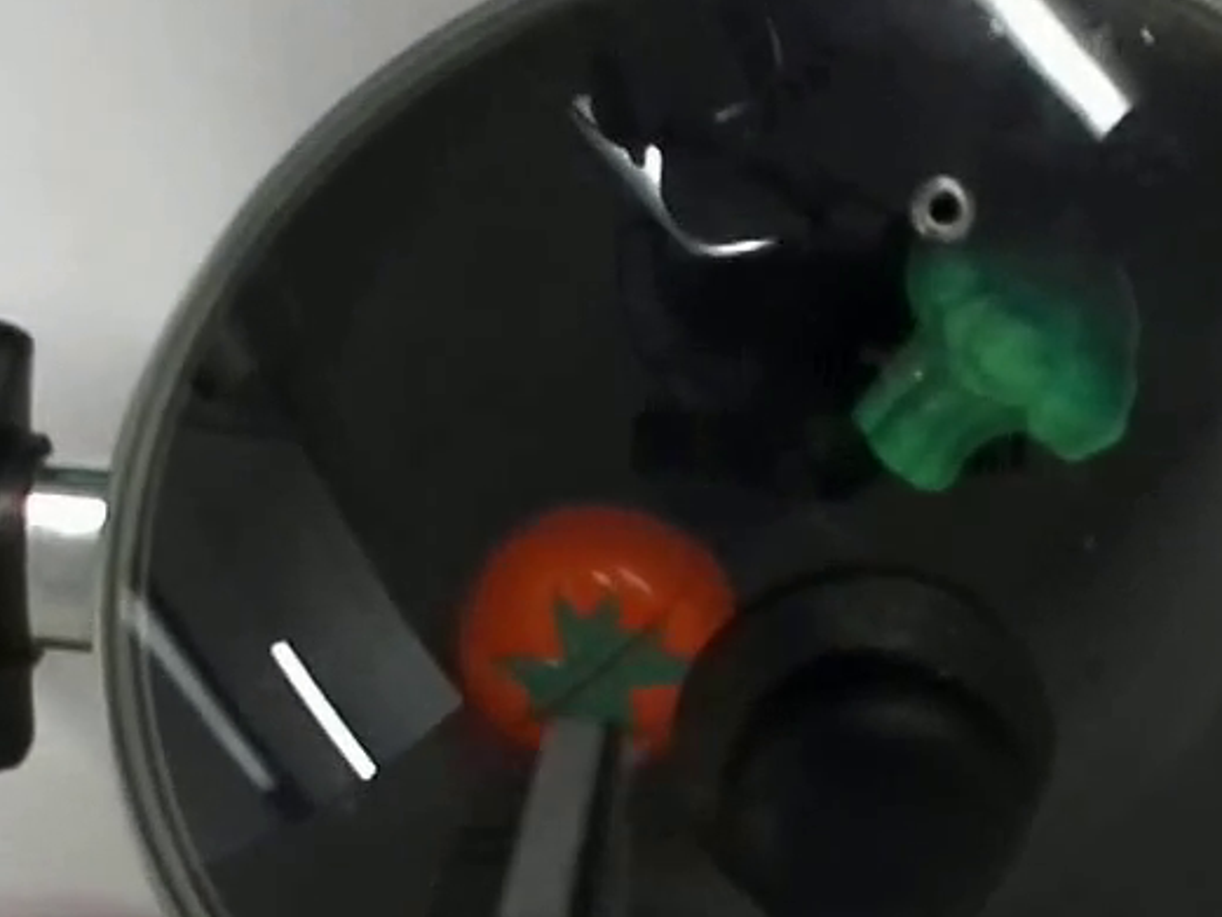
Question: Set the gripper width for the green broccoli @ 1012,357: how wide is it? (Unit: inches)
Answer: ~2.0 in.

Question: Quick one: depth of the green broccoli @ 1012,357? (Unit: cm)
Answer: ~33.8 cm.

